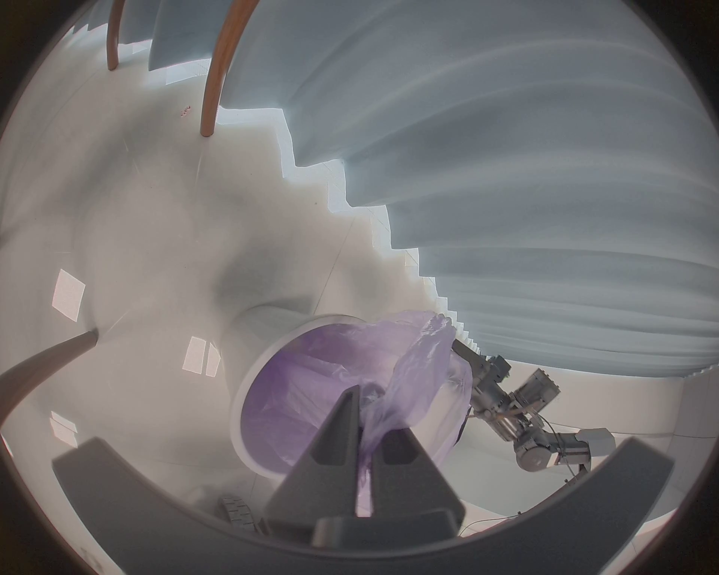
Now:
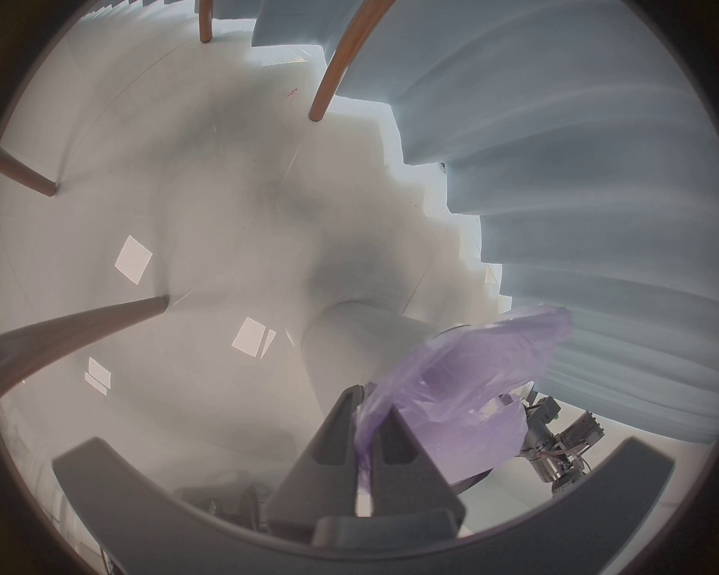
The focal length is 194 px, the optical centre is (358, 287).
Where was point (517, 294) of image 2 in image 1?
[437, 273]
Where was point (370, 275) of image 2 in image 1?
[277, 277]
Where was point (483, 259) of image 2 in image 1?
[394, 246]
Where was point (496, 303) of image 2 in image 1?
[420, 285]
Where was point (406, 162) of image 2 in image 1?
[297, 164]
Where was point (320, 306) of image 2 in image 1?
[232, 314]
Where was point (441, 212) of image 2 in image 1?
[342, 207]
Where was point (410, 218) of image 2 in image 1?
[313, 216]
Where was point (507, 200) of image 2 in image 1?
[398, 188]
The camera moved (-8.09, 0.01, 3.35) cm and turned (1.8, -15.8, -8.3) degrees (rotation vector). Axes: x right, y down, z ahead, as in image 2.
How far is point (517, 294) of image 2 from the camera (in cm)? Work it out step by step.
Match in image 1: (437, 273)
Lens distortion: too large to triangulate
Depth by eye ≈ 54.5 cm
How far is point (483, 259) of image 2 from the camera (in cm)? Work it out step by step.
Match in image 1: (394, 246)
Lens distortion: too large to triangulate
Depth by eye ≈ 50.0 cm
